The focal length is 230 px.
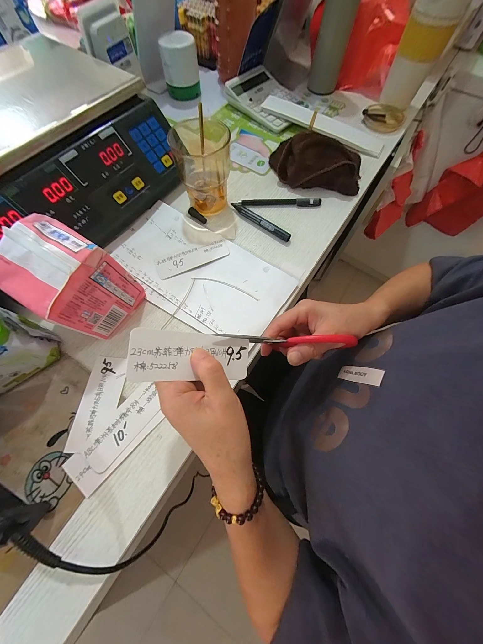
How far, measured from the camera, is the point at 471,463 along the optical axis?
138 mm

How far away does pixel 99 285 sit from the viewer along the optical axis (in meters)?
0.25

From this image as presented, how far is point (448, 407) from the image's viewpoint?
16.8 cm

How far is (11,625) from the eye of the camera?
0.20 m

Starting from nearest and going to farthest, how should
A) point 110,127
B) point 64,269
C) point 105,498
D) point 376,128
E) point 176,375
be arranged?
point 176,375
point 64,269
point 105,498
point 110,127
point 376,128

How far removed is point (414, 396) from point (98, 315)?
1.092 feet

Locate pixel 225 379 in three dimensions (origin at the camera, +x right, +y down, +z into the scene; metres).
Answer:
(-0.013, 0.048, 0.189)

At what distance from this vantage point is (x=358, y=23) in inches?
18.79

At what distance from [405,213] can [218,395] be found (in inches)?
43.67

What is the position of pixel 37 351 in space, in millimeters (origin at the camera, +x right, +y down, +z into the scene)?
(-236, 34, 263)

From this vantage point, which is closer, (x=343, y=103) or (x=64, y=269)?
(x=64, y=269)

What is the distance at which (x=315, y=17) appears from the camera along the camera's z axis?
50.6 centimetres

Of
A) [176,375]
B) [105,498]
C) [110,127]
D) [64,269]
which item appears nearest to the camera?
[176,375]

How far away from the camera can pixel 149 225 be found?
1.237 feet

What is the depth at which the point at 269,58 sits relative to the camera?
1.714 ft

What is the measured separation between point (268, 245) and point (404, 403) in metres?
0.28

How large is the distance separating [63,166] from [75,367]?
0.863ft

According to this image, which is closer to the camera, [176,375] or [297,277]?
[176,375]

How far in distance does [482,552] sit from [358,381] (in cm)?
13.9

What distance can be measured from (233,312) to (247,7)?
58.0 cm

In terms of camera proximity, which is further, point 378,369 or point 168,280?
point 168,280

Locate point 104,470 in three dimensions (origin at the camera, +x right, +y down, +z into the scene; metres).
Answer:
(-0.149, 0.162, 0.248)

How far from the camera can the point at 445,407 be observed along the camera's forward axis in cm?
17.0
